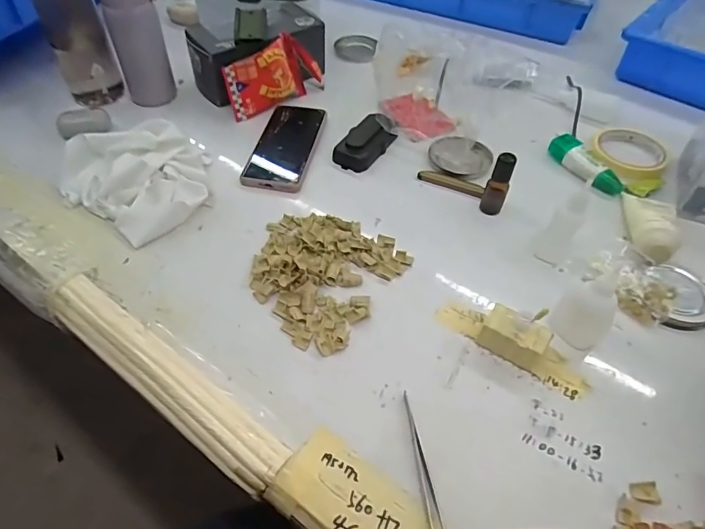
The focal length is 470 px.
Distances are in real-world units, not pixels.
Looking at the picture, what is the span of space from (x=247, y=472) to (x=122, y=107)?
0.56 meters

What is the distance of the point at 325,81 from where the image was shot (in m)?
0.73

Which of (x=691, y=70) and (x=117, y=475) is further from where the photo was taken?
(x=117, y=475)

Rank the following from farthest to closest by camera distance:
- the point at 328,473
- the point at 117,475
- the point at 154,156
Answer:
the point at 117,475 > the point at 154,156 > the point at 328,473

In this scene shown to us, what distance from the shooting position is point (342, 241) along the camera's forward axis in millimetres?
504

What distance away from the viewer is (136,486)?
107.9cm

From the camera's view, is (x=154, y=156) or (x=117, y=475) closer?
(x=154, y=156)

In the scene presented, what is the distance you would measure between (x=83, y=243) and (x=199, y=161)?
0.550 ft

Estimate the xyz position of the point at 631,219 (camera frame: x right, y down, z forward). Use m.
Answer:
(0.309, -0.050, 0.540)

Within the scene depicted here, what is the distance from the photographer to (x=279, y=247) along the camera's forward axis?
0.49 m

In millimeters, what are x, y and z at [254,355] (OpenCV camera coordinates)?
(-89, 83, 420)

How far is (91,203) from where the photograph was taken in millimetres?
521

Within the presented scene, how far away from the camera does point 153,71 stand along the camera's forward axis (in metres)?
0.63

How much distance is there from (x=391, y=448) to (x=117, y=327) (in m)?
0.27

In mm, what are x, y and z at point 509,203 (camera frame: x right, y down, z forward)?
(182, -72, 559)

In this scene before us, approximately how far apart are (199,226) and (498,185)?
1.115ft

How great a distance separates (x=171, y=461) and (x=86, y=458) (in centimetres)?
19.6

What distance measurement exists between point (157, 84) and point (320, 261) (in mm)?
387

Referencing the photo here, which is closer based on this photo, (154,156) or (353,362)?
(353,362)

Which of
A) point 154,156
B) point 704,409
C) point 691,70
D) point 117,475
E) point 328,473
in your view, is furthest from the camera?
point 117,475

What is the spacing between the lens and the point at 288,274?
46.6 centimetres

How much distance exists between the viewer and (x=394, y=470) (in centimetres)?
36.2

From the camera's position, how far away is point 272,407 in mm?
388
